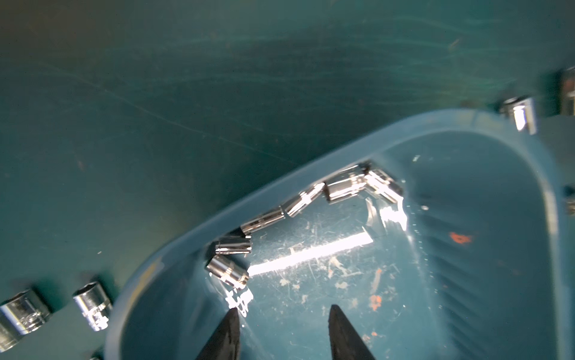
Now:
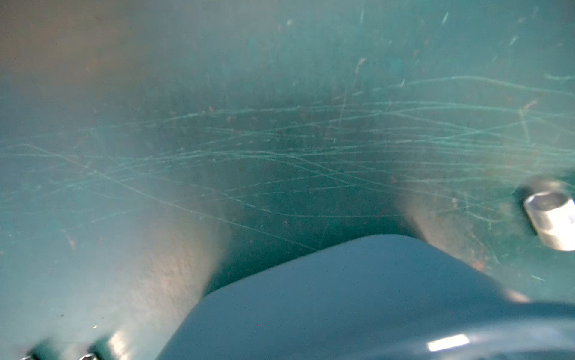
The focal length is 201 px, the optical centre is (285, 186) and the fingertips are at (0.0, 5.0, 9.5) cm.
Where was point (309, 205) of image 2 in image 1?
[295, 124]
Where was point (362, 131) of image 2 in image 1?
[335, 59]
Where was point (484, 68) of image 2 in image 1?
[421, 13]
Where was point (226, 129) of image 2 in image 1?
[226, 54]
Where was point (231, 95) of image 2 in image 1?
[229, 26]
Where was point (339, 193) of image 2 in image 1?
[320, 114]
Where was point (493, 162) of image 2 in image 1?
[434, 88]
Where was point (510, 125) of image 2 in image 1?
[443, 58]
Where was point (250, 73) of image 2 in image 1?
[244, 8]
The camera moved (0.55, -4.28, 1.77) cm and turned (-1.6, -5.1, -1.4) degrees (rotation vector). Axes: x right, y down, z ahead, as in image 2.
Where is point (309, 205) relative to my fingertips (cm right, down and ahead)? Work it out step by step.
Same point in image 1: (295, 124)
Lens distortion: small
Without the rotation = (295, 124) rotated by (1.6, 5.1, 1.4) degrees = (315, 118)
Disparity in y = 118 - 205 = -87 px
Pixels from centre = 118 - 186 = -68 px
Depth = (focal length * move down - pixels from centre * move ahead) / disparity = (201 * (-4.28) - (-68) * 1.77) / (-87) = (-860.28 - (-120.36)) / (-87) = -739.92 / (-87) = 8.5 cm
Right of the camera = (x - centre x) * depth / focal length = (309 - 285) * 8.5 / 201 = 1.0 cm
Down from the camera = (y - centre y) * depth / focal length = (205 - 186) * 8.5 / 201 = 0.8 cm
From the fingertips = (right, down, depth) - fingertips = (1.0, 0.8, 8.5) - (0.0, 5.0, 9.5) = (1.0, -4.2, -1.0) cm
Between the fingers? no
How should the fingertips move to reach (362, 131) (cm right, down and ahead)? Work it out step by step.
Same point in image 1: (335, 59)
Lens distortion: small, but non-square pixels can throw off triangulation
Depth ≈ 8.3 cm
Right of the camera ≈ 3.2 cm
Down from the camera ≈ -2.1 cm
From the fingertips = (right, down, depth) - fingertips = (3.2, -2.1, 8.3) - (0.0, 5.0, 9.5) = (3.2, -7.1, -1.2) cm
Between the fingers? no
